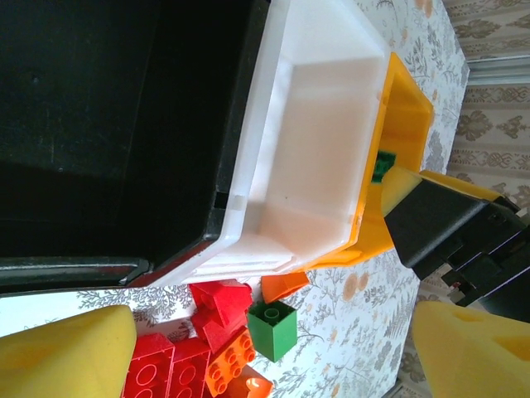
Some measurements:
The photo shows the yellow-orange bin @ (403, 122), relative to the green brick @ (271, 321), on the right.
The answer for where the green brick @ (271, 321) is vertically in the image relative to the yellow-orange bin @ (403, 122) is down.
